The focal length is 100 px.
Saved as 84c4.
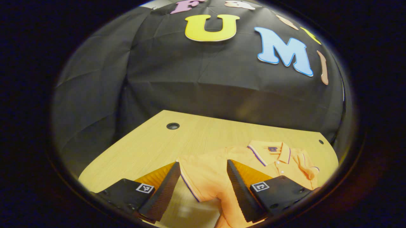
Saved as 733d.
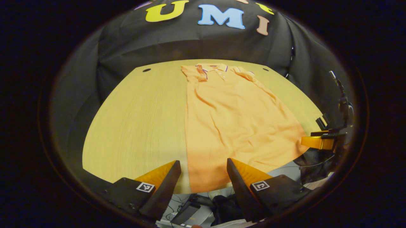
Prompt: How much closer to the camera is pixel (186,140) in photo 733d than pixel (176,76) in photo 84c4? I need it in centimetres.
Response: 27.5 cm

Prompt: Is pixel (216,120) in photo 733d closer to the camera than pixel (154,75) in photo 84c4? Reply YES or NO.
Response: YES

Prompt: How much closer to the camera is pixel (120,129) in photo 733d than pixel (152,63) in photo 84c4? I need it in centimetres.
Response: 27.1 cm

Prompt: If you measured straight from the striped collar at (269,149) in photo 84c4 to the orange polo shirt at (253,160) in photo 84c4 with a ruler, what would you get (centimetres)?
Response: 9.4 cm

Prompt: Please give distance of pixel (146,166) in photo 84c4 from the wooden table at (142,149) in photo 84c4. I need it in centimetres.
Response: 8.3 cm

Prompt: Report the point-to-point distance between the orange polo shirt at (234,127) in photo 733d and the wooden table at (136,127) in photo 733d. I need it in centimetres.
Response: 28.0 cm

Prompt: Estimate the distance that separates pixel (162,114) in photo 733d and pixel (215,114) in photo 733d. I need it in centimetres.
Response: 15.8 cm

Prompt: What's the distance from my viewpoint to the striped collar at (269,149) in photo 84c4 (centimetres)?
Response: 29.3 cm

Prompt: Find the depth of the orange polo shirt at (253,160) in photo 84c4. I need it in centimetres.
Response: 25.8 cm

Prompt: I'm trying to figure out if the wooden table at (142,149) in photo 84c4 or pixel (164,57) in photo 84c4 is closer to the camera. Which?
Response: The wooden table at (142,149) in photo 84c4

